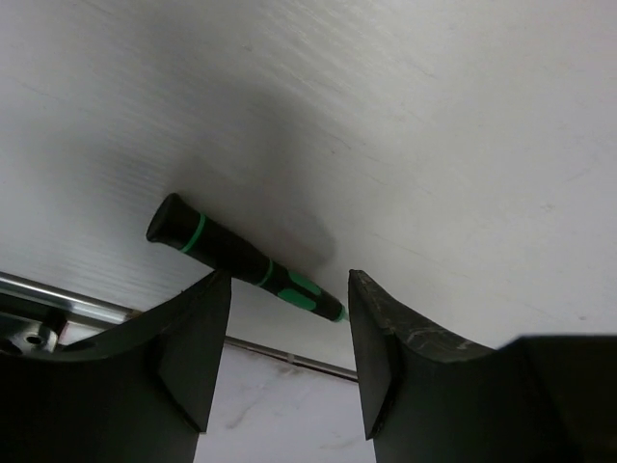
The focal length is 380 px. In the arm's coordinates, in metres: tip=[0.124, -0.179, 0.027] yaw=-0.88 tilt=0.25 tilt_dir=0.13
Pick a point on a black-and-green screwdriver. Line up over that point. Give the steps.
Black-and-green screwdriver: pixel (180, 227)
Where the gripper would land: (283, 249)
Error right in the picture ~ -0.038 m
Error up in the picture ~ 0.025 m
Picture right, in the arm's axes = (cos(yaw), sin(yaw)) = (cos(-0.88), sin(-0.88)) = (0.637, -0.771)
Picture up, in the arm's axes = (-sin(yaw), cos(yaw)) = (0.771, 0.637)
Move = error right * picture right + error up * picture up = -0.038 * (0.637, -0.771) + 0.025 * (0.771, 0.637) = (-0.005, 0.045) m
New position = tip + move = (0.124, -0.179) + (-0.005, 0.045) = (0.119, -0.134) m
Distance to move = sqrt((-0.005)**2 + 0.045**2) = 0.045 m
Lined up already (within 0.02 m)? 0.045 >= 0.02, so no
